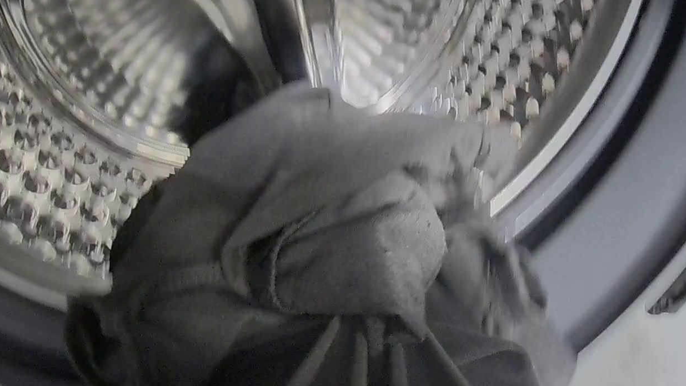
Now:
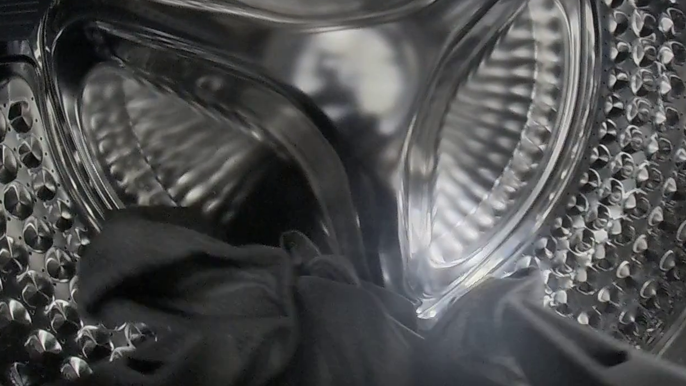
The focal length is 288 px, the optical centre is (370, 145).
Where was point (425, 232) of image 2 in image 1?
[337, 63]
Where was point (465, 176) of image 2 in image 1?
[368, 12]
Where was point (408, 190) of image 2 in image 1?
[315, 22]
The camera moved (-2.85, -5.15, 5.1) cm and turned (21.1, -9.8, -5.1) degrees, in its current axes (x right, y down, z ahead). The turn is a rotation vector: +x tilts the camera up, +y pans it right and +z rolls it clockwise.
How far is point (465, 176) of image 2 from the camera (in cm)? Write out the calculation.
Match in image 1: (368, 12)
Lens distortion: too large to triangulate
Estimated depth ≈ 24.5 cm
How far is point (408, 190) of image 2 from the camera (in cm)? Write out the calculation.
Match in image 1: (315, 22)
Lens distortion: too large to triangulate
Estimated depth ≈ 22.1 cm
